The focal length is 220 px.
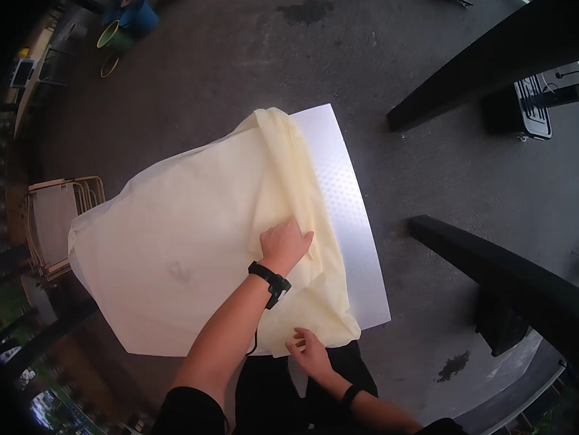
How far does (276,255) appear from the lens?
0.401 meters

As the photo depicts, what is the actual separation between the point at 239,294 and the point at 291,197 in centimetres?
23.8

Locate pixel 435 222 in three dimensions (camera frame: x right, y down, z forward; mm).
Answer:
(655, 21, 848)

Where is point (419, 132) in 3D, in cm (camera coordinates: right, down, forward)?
(66.1, -45.0, 94.7)

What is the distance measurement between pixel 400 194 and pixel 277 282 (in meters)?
0.894

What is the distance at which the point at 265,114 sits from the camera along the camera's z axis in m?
0.467

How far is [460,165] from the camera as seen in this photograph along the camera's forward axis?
37.48 inches

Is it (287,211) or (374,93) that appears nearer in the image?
(287,211)

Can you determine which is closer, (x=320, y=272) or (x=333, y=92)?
(x=320, y=272)

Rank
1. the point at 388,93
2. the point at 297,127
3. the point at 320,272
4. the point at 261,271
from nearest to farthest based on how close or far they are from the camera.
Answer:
1. the point at 261,271
2. the point at 297,127
3. the point at 320,272
4. the point at 388,93

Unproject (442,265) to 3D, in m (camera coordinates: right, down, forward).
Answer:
(0.892, 0.282, 1.055)

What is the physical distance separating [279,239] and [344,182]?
201mm

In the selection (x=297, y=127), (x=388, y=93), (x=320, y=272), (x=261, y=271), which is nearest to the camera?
(x=261, y=271)

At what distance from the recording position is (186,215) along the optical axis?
53.4 centimetres

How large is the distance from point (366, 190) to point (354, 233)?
56.5 centimetres

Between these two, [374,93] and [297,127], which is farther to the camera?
[374,93]

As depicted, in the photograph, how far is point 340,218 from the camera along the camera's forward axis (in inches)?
20.10

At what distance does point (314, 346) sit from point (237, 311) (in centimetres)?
22.7

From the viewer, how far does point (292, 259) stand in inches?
16.06

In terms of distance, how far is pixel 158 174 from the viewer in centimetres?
53.4

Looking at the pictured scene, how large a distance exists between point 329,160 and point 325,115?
0.105 metres

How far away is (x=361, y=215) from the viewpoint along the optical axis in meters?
0.505

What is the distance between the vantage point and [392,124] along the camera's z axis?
0.946 meters
